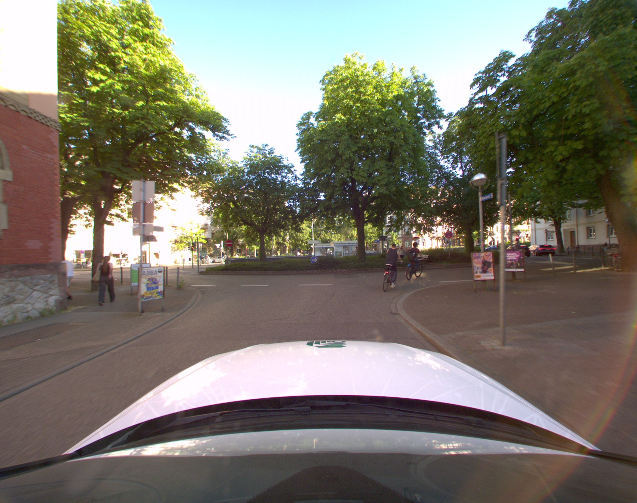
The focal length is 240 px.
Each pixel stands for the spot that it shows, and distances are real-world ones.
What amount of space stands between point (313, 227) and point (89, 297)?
45445mm

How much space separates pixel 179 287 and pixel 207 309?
5562 mm

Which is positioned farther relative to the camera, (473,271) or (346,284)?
(346,284)

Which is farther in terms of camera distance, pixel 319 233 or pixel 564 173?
pixel 319 233

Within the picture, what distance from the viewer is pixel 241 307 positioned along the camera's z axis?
6.81 m

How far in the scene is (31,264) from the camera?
614 centimetres

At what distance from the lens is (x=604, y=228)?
101ft

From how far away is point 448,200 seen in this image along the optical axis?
22.0 metres

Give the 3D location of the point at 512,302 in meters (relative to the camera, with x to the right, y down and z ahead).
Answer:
(4.64, 1.27, 5.83)

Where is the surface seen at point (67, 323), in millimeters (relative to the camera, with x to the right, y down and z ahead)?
(-5946, 1695, 5540)

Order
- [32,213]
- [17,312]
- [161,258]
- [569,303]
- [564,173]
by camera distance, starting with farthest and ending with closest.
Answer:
1. [161,258]
2. [564,173]
3. [32,213]
4. [17,312]
5. [569,303]

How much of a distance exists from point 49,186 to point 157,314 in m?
4.63

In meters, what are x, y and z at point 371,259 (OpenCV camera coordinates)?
(4.44, 0.82, 21.61)

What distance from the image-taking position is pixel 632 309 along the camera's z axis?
4653mm

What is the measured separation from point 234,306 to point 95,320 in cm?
317

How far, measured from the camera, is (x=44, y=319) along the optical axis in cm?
606

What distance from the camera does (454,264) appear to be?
17803 mm

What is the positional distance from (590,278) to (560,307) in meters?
5.86

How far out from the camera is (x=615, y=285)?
7180mm

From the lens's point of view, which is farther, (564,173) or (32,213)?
(564,173)

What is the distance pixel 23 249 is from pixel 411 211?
990 inches

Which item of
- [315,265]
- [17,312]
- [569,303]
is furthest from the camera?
[315,265]

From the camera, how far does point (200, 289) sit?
11.0 m
